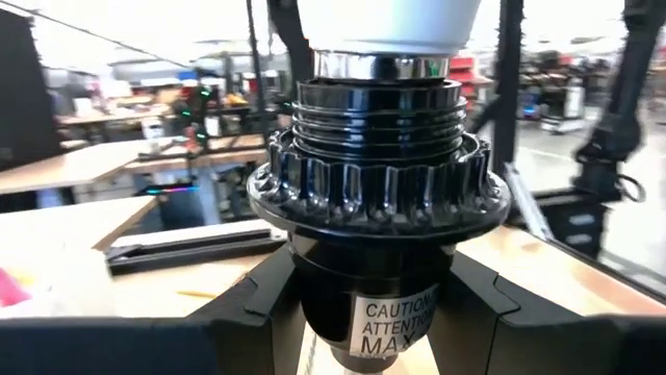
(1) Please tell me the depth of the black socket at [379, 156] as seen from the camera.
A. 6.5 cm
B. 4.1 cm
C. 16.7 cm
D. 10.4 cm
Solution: A
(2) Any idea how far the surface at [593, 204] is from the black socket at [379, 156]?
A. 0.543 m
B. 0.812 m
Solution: B
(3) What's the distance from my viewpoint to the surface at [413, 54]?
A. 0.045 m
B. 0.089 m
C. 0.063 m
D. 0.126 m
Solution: C
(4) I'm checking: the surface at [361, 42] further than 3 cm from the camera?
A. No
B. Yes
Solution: B
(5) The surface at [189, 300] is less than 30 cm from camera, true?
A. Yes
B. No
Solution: B
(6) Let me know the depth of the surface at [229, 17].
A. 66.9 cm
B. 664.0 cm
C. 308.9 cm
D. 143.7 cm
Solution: C
